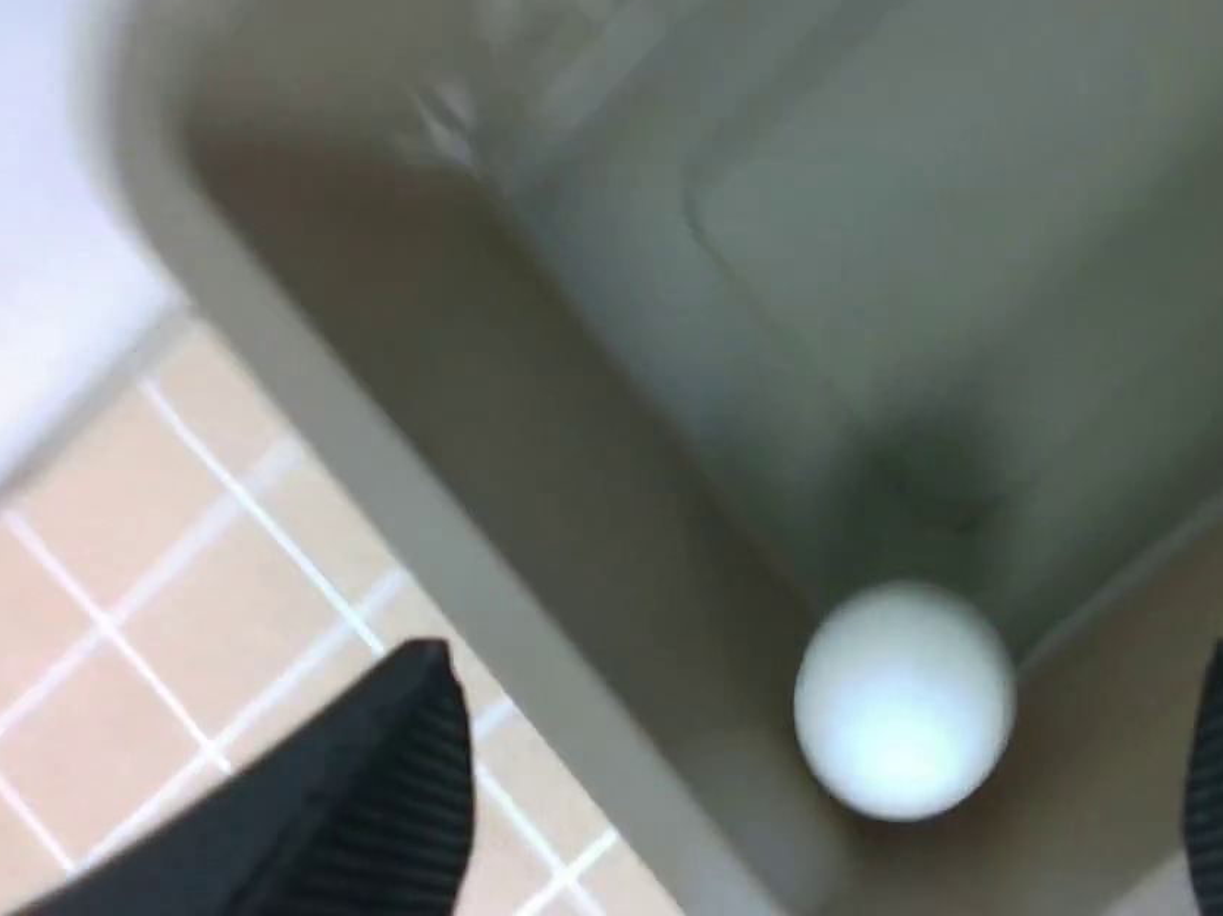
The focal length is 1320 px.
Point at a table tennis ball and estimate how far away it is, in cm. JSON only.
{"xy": [908, 678], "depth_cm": 23.5}
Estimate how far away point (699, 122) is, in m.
0.301
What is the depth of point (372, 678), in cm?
10.5
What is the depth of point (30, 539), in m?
0.327
